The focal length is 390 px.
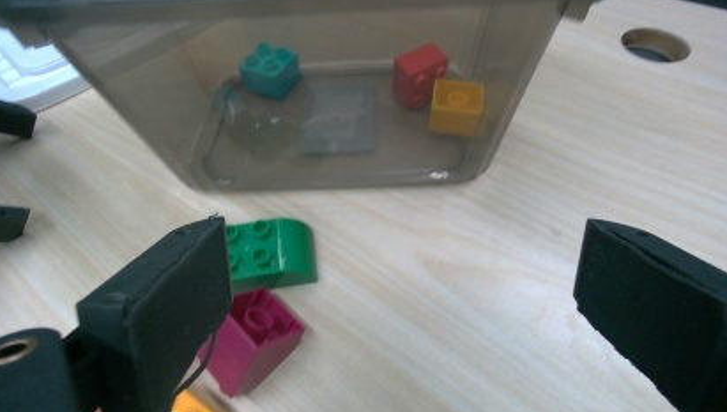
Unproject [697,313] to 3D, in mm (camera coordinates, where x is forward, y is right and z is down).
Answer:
(62, 54, 18)

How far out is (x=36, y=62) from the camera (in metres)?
0.320

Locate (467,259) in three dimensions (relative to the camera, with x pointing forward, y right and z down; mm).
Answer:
(206, 56, 29)

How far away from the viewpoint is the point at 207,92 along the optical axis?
0.551 feet

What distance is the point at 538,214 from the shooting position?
220 mm

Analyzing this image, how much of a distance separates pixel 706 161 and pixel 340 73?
0.783ft

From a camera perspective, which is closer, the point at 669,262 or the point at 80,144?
the point at 669,262

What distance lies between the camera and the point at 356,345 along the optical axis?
7.22 inches

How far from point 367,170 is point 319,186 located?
3.3 cm

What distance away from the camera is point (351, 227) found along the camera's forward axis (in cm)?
22.3

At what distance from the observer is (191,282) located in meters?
0.073

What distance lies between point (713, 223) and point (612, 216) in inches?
2.09

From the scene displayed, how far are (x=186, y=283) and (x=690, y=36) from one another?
41.9 centimetres

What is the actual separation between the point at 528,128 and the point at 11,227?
0.322 metres

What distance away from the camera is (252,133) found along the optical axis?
0.191 metres

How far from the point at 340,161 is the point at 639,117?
0.698 feet

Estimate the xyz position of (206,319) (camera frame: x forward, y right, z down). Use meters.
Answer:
(0.078, -0.032, 0.023)

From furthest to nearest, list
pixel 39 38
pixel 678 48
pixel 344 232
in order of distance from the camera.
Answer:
1. pixel 678 48
2. pixel 344 232
3. pixel 39 38

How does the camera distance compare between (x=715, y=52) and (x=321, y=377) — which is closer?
(x=321, y=377)

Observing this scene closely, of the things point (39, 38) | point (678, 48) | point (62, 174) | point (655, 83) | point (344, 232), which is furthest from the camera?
point (678, 48)

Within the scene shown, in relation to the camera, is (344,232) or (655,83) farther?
(655,83)

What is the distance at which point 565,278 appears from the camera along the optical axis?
0.647ft

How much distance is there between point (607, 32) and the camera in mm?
323
